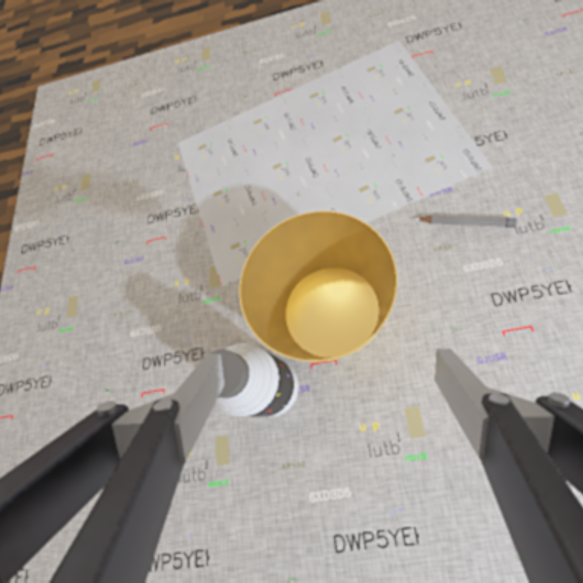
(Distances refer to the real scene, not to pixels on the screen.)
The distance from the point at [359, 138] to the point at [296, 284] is 181 millimeters.
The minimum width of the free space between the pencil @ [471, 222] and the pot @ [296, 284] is 74 millimeters.
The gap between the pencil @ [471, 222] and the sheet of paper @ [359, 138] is 20 millimeters.
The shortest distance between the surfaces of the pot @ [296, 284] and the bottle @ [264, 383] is 5 millimeters.
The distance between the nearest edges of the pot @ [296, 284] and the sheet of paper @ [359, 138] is 27 millimeters.
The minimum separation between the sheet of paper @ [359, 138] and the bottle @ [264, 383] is 89 millimeters.
